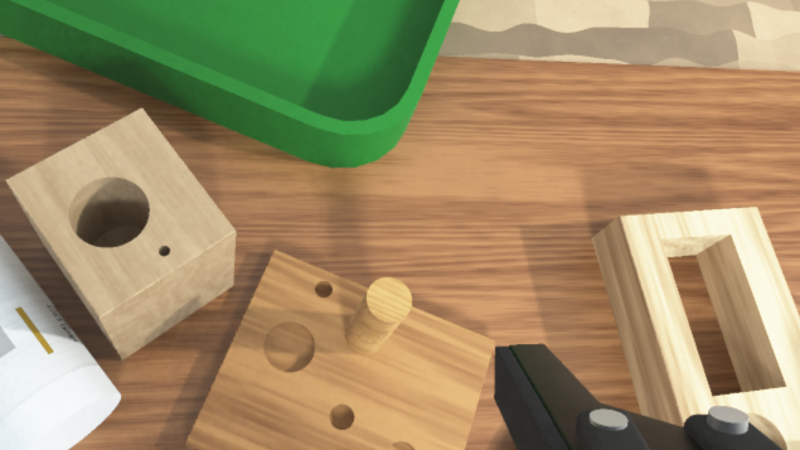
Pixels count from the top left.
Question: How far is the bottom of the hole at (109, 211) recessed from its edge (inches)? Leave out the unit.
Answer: 2

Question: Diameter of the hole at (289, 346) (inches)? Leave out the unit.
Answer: 1

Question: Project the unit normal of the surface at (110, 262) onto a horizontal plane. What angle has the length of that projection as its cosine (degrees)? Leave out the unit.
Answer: 90

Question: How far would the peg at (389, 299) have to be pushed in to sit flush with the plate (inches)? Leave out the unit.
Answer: 2

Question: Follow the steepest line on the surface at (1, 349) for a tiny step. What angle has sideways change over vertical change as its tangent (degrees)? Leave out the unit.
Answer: 89

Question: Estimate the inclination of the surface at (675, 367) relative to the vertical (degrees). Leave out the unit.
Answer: 90

